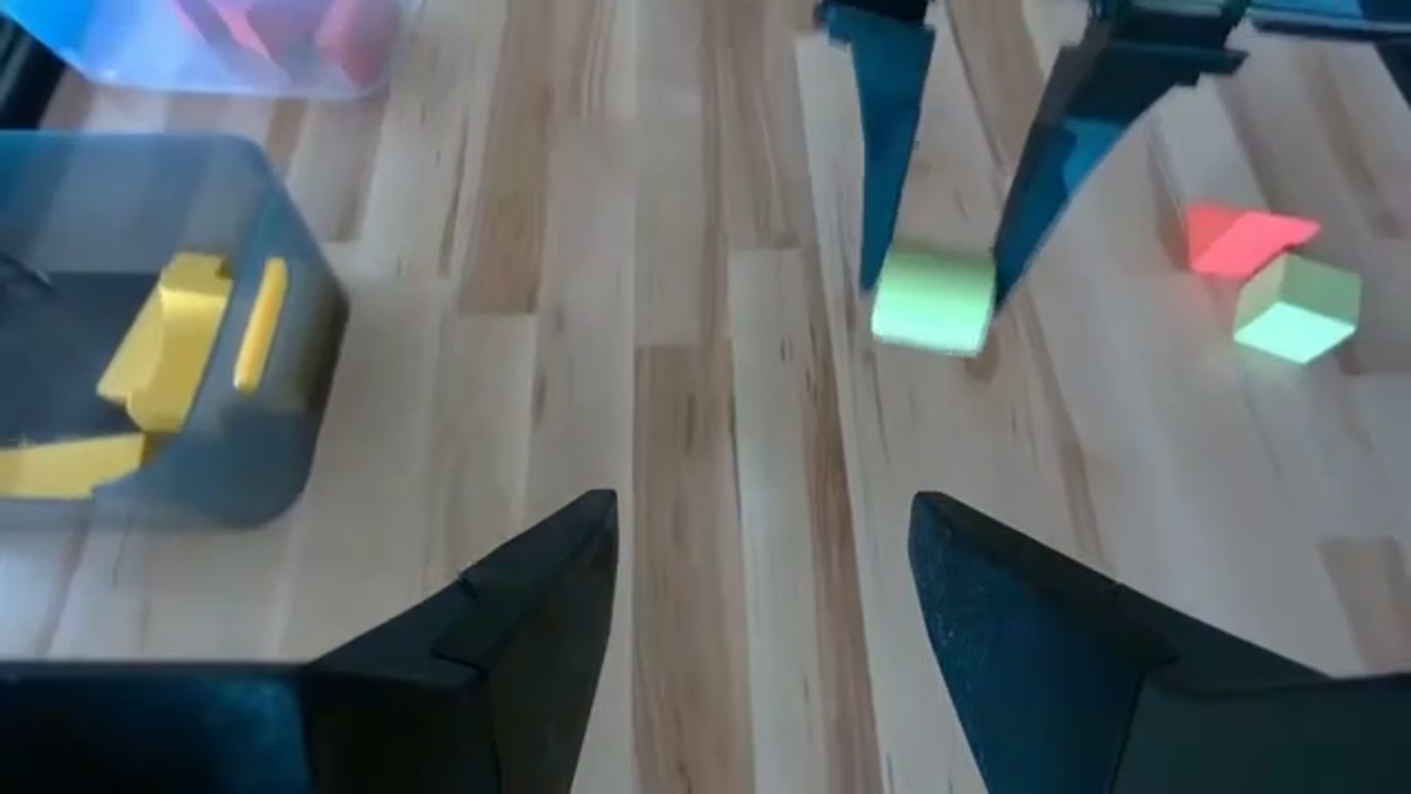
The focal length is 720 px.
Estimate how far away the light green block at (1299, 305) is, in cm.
29.1
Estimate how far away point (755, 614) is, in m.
0.267
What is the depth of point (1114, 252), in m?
0.331
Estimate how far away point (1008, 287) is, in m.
0.206
